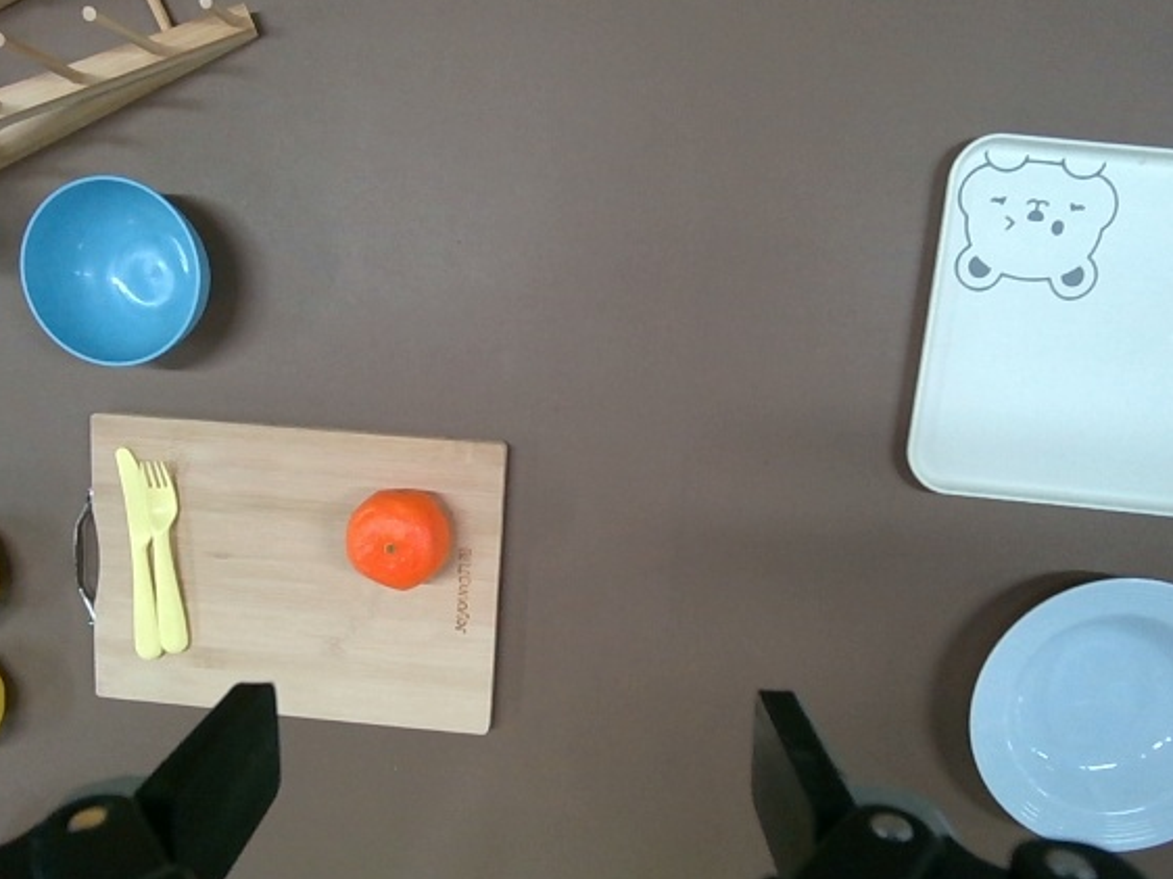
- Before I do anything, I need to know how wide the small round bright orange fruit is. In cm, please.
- about 7.5 cm
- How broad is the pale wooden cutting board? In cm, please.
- about 32.5 cm
